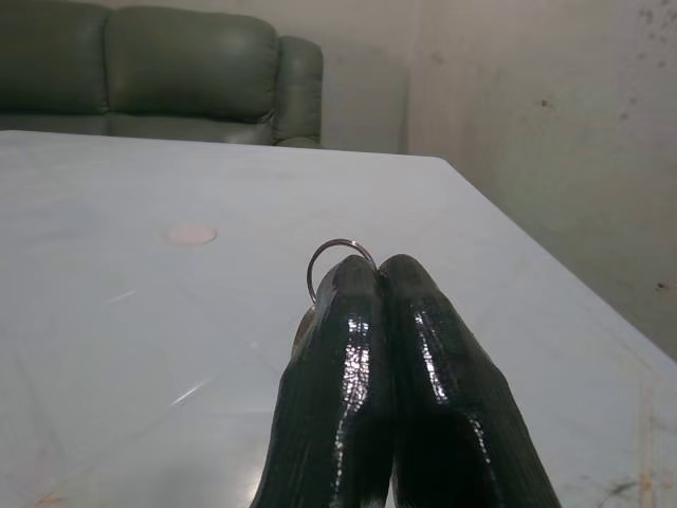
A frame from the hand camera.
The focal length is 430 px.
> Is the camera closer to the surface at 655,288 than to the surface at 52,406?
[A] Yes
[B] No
[B]
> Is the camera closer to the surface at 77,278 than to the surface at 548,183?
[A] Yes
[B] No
[A]
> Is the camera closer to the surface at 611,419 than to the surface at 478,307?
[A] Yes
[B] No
[A]
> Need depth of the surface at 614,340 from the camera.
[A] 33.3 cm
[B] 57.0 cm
[A]
